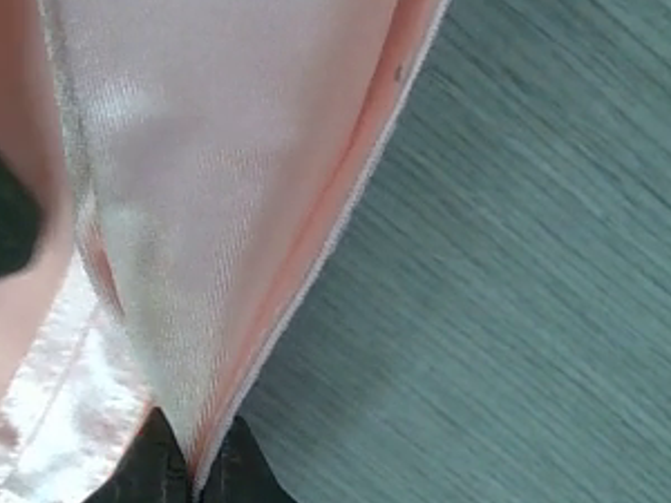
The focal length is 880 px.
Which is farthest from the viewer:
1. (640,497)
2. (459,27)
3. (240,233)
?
(640,497)

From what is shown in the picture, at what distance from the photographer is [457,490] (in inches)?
7.27

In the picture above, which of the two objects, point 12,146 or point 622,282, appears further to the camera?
point 622,282

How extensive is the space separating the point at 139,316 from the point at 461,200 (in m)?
0.07

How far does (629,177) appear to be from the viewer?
0.568 feet

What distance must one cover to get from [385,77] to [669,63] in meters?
0.06

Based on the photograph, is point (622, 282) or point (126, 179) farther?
point (622, 282)

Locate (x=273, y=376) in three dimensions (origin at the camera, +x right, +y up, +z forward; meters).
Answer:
(-0.013, -0.025, 0.177)

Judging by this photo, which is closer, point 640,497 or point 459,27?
point 459,27

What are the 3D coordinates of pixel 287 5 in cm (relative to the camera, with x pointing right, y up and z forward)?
(-0.8, 3.8, 14.0)

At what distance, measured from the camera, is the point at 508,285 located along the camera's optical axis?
6.92 inches

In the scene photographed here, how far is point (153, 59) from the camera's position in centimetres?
13.9

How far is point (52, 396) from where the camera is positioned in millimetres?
166

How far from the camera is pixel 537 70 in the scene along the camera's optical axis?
0.17 m

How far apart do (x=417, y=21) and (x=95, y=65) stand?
51mm

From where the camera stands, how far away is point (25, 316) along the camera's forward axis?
164 millimetres

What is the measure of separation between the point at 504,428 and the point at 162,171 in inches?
3.54

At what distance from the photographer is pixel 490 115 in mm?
169

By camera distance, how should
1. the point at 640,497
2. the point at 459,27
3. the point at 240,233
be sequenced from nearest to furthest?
the point at 240,233, the point at 459,27, the point at 640,497

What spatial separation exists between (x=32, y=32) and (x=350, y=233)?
0.225 feet

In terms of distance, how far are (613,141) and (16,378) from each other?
123mm

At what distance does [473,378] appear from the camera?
179 millimetres

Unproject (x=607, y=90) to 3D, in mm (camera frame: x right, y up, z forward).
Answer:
(49, 29, 169)
